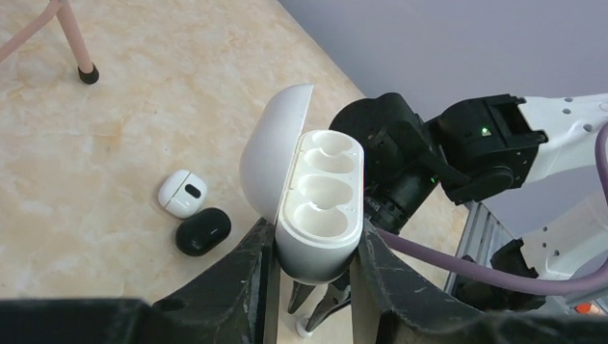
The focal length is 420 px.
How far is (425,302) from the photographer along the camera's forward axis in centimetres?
7.6

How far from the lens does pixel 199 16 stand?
0.681m

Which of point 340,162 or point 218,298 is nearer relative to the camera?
point 218,298

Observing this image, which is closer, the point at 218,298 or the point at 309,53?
the point at 218,298

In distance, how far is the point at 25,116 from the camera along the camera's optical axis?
0.409 m

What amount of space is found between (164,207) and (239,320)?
1.312 feet

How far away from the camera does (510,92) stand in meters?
0.795

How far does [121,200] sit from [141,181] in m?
0.033

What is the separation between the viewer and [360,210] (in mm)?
121

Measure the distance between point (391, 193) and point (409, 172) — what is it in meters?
0.025

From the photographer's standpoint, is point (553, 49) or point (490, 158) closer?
point (490, 158)

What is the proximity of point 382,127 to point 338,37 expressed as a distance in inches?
25.55

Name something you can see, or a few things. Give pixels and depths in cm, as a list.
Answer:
- white charging case (320,184): 12.6 cm

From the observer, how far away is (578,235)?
0.498m

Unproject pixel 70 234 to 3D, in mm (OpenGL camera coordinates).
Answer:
(-207, -56, -372)

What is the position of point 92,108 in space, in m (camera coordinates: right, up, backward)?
(-0.231, 0.070, -0.460)

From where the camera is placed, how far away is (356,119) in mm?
348

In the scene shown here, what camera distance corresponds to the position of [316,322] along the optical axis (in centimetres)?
42.4
